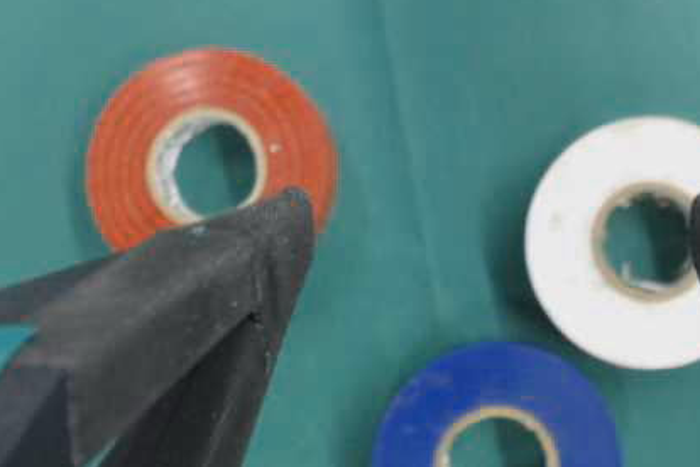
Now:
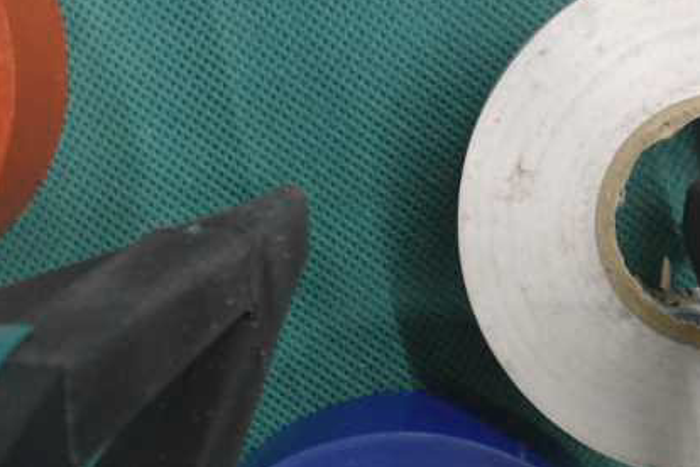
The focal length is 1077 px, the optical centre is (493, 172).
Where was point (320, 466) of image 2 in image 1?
[460, 361]
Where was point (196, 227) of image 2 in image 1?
on the gripper
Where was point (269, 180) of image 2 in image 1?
[429, 230]
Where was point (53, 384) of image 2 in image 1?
on the gripper
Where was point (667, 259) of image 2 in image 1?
[627, 267]
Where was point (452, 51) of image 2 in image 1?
[519, 166]
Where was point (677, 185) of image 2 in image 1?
[631, 230]
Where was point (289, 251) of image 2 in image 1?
on the gripper
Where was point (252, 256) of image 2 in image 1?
on the gripper
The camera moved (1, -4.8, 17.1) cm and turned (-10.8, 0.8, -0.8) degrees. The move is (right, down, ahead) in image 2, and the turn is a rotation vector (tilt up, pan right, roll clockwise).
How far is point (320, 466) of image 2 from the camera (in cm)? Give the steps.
Same point in image 1: (460, 361)
Lens distortion: small
Corrected for the turn = (460, 361) rotated by (10.8, -0.8, 0.8) degrees = (444, 156)
Shift in y = 156 − 466 = -310 px
Pixels from centre = 156 − 172 = -16 px
Depth = (focal length × move down − pixels from centre × move ahead) / shift = (1077 × (-4.8) − (-16) × 17.1) / (-310) = (-5169.6 − (-273.6)) / (-310) = -4896 / (-310) = 15.8 cm
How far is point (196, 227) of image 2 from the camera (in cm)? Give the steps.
Same point in image 1: it moves with the camera, so can't triangulate
Depth by eye ≈ 14.0 cm
